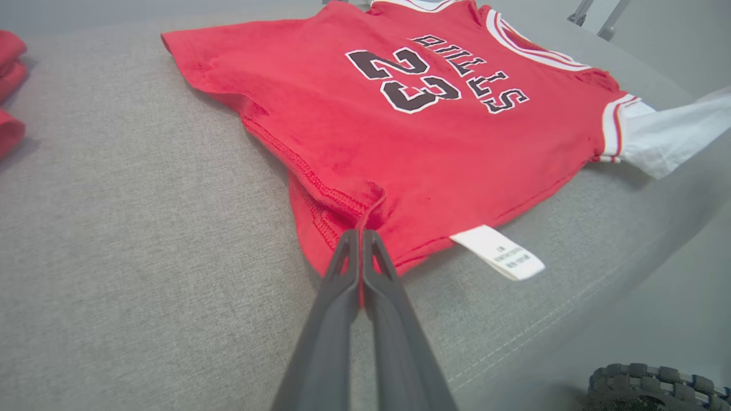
- Between the surface at (165, 172) and the surface at (316, 322), which is further from where the shot was taken?
= surface at (165, 172)
- Please compare the surface at (165, 319) and the surface at (326, 28) and say which is nearer to the camera.
= surface at (165, 319)
- How far back from the lens is the surface at (228, 90) (m)?
= 0.212
